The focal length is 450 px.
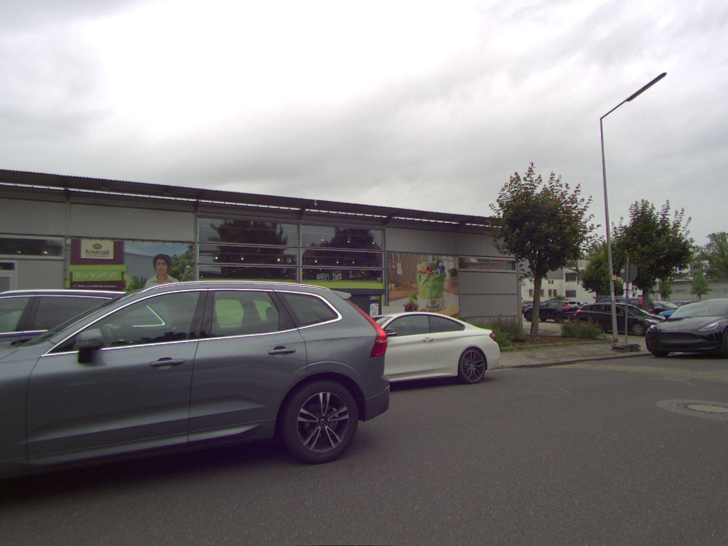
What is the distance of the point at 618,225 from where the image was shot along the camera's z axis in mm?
24563

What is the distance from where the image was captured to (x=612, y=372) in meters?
8.91

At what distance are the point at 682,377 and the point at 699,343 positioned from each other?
16.3 feet

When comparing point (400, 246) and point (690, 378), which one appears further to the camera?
point (400, 246)

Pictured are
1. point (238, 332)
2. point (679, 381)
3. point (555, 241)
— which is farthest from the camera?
point (555, 241)

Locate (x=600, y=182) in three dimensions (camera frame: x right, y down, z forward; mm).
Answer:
(9023, -3308, 17454)

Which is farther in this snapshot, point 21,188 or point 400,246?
point 400,246

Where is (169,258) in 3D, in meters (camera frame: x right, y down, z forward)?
(-6.44, -0.47, 14.66)

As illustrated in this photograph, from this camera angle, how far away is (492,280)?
2149cm

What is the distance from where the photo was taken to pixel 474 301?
20.8 meters

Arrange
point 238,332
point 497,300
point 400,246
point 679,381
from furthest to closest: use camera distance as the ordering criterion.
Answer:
point 497,300, point 400,246, point 679,381, point 238,332

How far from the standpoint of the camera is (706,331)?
12065mm

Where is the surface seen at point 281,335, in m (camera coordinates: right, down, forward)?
(-0.73, 0.54, 3.95)

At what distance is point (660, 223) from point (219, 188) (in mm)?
22269

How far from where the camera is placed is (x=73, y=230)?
1345 centimetres

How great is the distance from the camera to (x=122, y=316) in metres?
3.62

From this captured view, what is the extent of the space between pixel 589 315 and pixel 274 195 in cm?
1303

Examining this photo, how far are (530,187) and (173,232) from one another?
13.9m

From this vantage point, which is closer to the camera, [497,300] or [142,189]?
[142,189]

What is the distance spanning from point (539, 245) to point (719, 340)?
6.55 metres

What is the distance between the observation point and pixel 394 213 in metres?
18.0

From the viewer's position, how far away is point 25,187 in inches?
502

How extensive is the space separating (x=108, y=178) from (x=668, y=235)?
2493 centimetres
